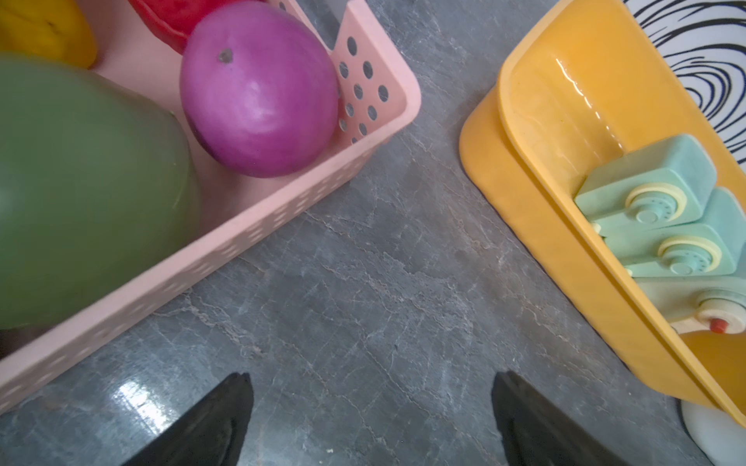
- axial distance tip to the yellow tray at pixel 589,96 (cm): 29
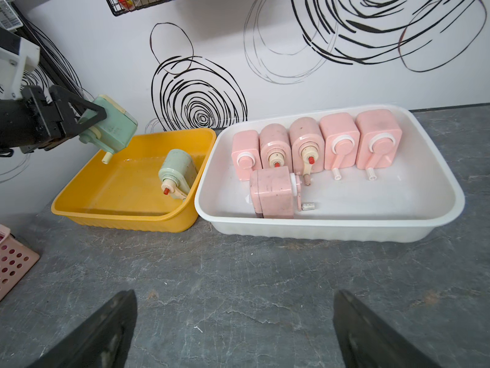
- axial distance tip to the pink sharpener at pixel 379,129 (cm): 26
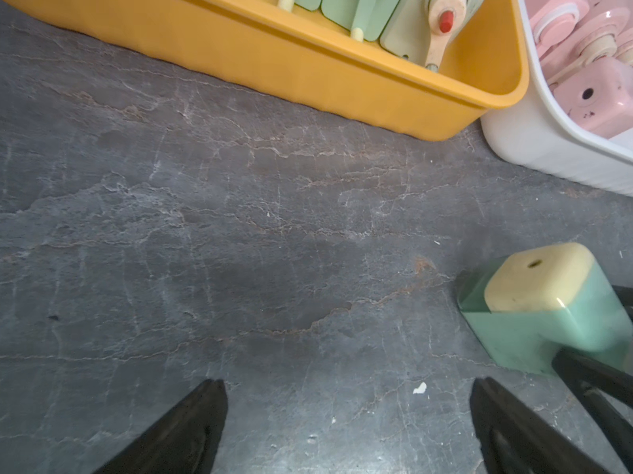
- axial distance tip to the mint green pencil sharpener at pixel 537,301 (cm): 6
